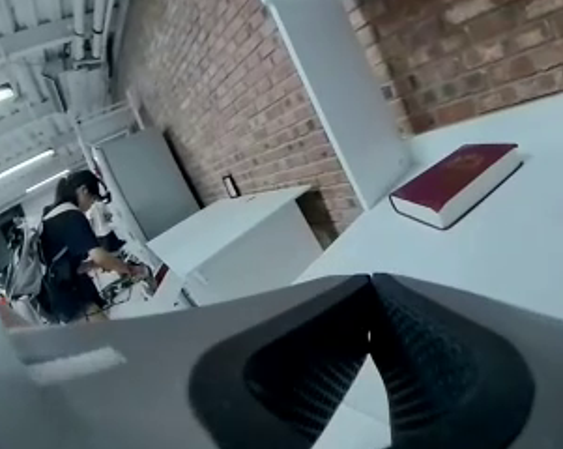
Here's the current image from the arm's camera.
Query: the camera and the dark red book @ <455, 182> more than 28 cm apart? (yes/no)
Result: yes
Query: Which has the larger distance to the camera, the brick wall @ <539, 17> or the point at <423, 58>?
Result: the point at <423, 58>
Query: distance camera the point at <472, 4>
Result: 38.3 cm
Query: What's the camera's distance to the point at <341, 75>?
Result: 56.4 cm
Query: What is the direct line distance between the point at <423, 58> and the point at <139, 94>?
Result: 270.6 cm
